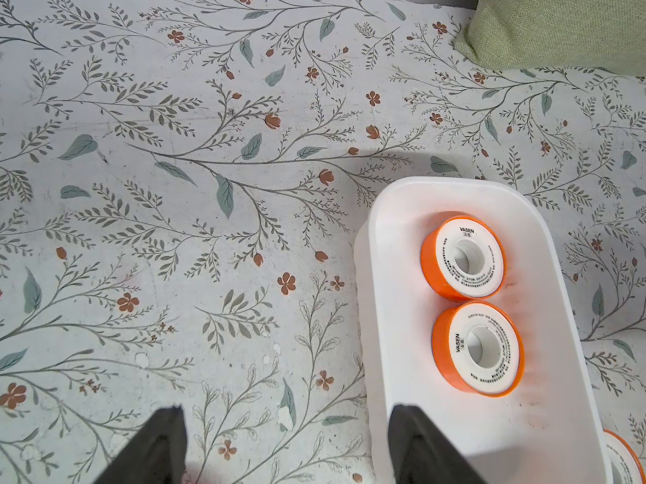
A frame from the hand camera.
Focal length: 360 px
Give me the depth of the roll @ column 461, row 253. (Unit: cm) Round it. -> about 32 cm
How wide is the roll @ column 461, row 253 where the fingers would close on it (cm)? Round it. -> about 7 cm
